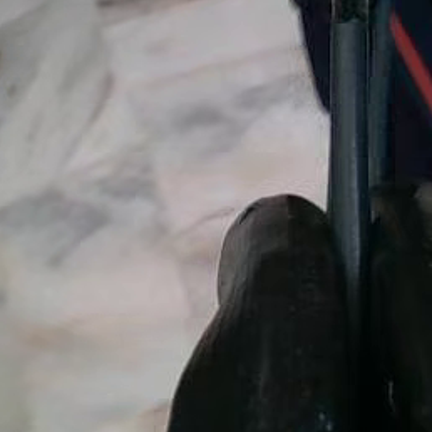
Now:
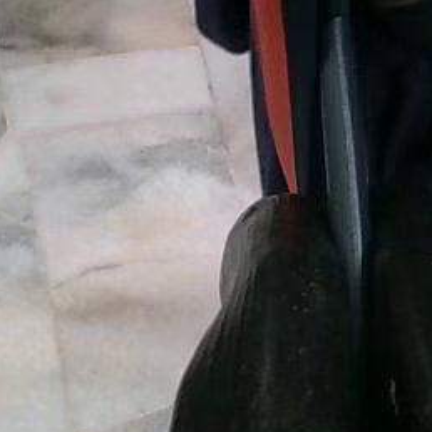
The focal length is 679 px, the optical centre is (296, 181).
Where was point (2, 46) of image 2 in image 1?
[101, 2]
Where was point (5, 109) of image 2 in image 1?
[111, 66]
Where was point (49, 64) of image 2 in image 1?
[147, 15]
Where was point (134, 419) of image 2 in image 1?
hidden
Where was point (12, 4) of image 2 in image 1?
out of view
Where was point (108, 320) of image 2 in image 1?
hidden
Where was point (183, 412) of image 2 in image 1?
on the gripper
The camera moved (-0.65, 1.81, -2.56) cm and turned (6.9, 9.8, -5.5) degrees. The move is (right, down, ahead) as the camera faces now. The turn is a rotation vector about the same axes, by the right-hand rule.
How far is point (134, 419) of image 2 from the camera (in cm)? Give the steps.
In image 1: hidden, so can't triangulate
Depth by eye ~ 81.9 cm
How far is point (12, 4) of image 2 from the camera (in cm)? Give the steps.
In image 1: out of view, so can't triangulate
Depth by eye ~ 109.2 cm
